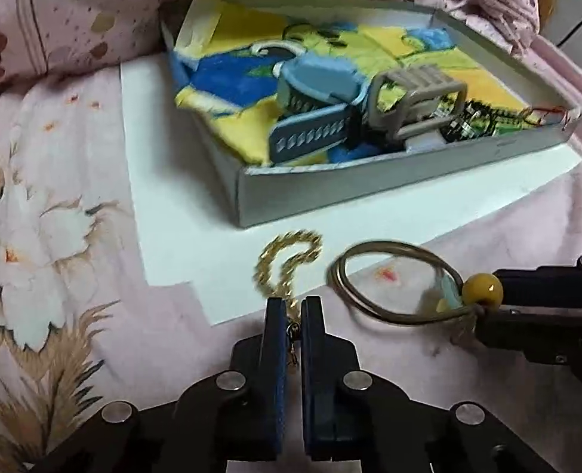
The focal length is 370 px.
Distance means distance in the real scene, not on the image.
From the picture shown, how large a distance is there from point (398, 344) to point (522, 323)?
0.050m

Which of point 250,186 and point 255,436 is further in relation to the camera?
point 250,186

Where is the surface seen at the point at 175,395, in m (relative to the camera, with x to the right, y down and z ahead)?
(-0.039, 0.055, 0.114)

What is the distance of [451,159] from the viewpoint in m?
0.199

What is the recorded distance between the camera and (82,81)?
0.773ft

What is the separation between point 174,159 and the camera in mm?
193

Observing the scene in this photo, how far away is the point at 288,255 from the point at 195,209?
5.0 centimetres

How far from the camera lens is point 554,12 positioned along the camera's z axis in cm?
42.4

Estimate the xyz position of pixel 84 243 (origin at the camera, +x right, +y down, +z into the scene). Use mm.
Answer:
(-93, 4, 147)

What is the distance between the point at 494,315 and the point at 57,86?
31.6cm

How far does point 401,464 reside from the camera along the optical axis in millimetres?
56

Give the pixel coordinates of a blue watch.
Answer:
(317,111)

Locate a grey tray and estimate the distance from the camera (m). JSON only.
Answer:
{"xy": [382, 183], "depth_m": 0.188}

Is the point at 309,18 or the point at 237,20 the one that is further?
the point at 309,18

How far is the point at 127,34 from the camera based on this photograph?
23.7cm

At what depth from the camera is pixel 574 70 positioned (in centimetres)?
37.0

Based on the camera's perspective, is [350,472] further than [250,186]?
No

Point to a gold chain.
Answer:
(287,257)

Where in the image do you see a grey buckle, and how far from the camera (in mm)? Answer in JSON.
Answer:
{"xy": [412, 99], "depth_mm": 178}

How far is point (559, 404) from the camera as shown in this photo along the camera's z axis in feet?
0.394

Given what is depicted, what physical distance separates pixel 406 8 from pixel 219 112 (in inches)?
14.02
